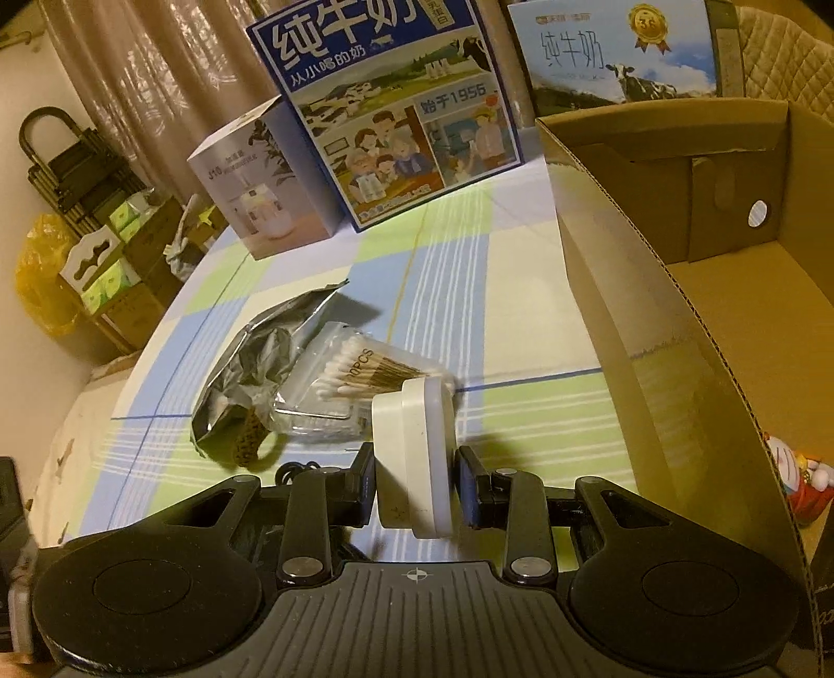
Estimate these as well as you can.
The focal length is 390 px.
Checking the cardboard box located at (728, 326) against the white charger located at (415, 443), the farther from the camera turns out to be the cardboard box.
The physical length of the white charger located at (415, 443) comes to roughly 0.055 metres.
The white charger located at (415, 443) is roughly 0.026 metres across.
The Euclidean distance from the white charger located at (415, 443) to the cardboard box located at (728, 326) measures 0.225 metres.
